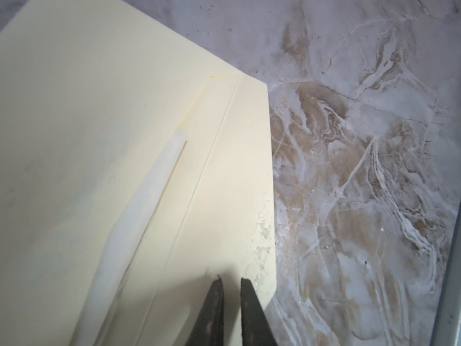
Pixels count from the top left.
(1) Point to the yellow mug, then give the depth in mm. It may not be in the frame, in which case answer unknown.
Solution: unknown
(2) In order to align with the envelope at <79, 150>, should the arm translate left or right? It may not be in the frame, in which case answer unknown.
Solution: Left.
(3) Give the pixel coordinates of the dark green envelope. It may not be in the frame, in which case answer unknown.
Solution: unknown
